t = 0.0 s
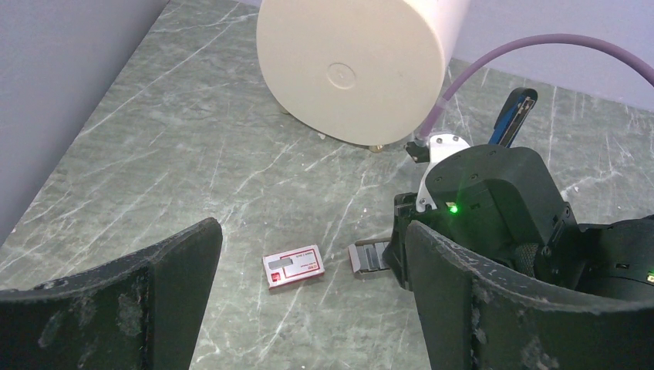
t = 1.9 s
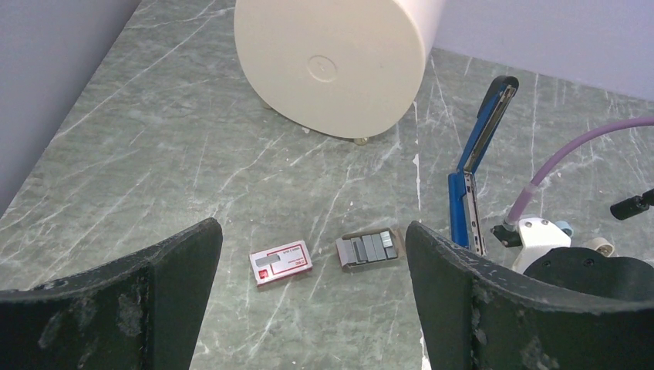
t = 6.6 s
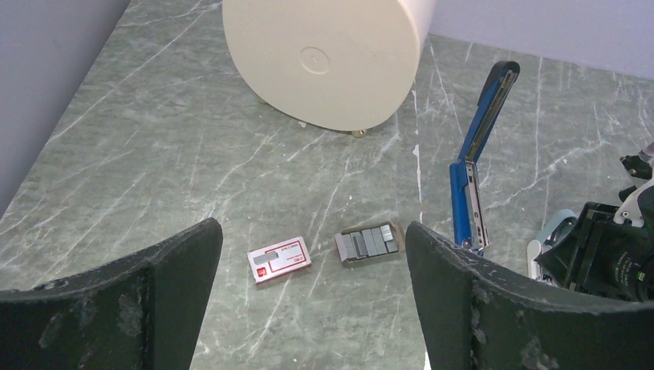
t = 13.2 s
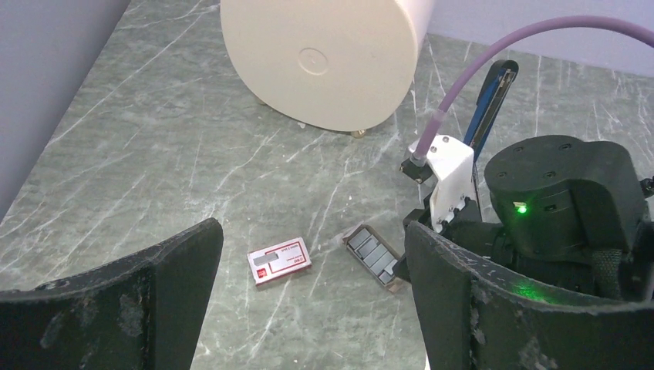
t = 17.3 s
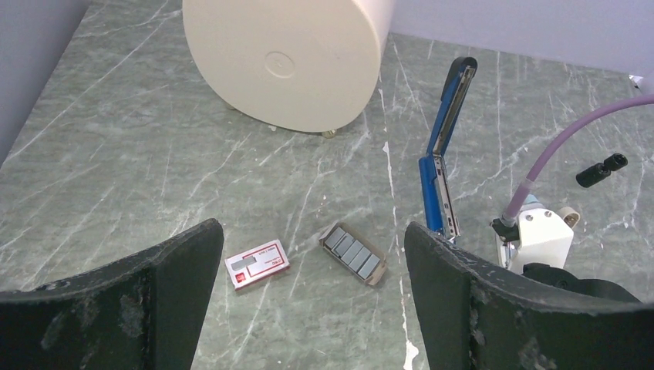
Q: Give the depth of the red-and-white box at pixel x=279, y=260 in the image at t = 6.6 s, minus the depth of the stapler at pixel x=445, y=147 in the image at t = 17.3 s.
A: -10.7 centimetres
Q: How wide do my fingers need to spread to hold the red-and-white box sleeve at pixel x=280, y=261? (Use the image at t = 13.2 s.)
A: 3.6 centimetres
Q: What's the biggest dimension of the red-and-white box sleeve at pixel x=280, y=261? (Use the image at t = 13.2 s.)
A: 6.7 centimetres
